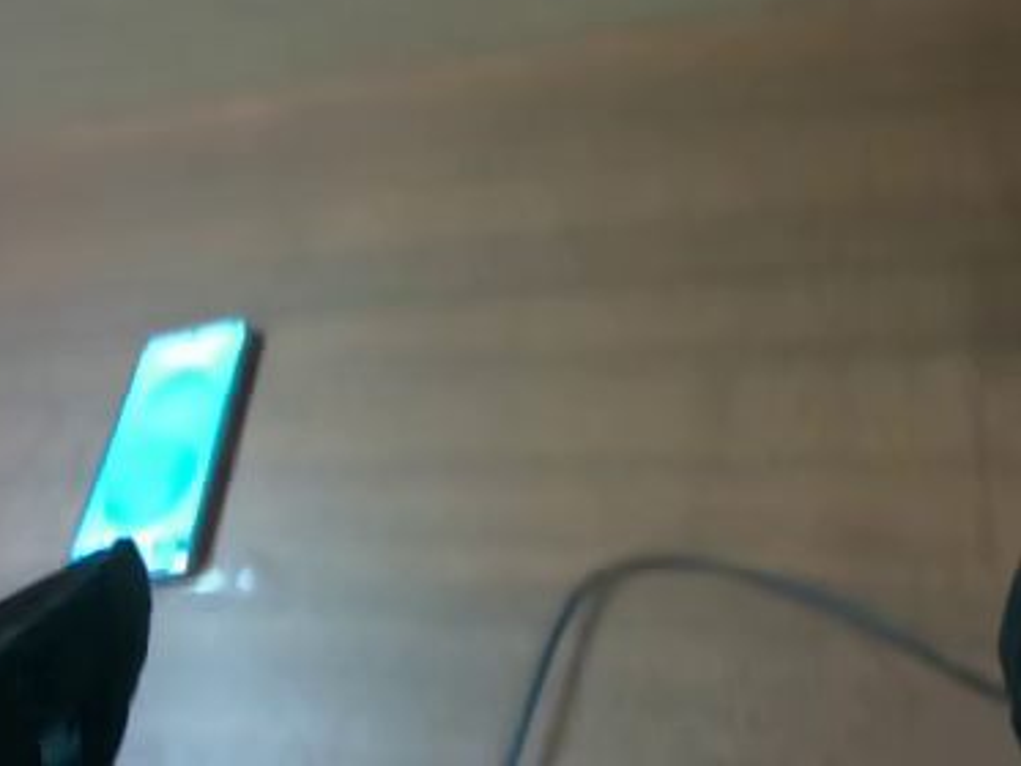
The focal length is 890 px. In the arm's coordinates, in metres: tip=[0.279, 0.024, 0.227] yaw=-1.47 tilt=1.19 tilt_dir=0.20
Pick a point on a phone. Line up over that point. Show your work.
Phone: at (182, 419)
Going straight down, the gripper lands: below the picture
Offset right in the picture ≈ -0.266 m
Offset up in the picture ≈ 0.214 m
Picture right, in the arm's axes = (cos(yaw), sin(yaw)) = (cos(-1.47), sin(-1.47)) = (0.101, -0.995)
Picture up, in the arm's axes = (-sin(yaw), cos(yaw)) = (0.995, 0.101)
Move = offset right × picture right + offset up × picture up = -0.266 × (0.101, -0.995) + 0.214 × (0.995, 0.101) = (0.186, 0.286) m
Goal = tip + move = (0.279, 0.024) + (0.186, 0.286) = (0.465, 0.310) m
Length of the move = √(0.186² + 0.286²) = 0.341 m
Lined up before the move (within 0.02 m)? 0.341 ≥ 0.02, so no
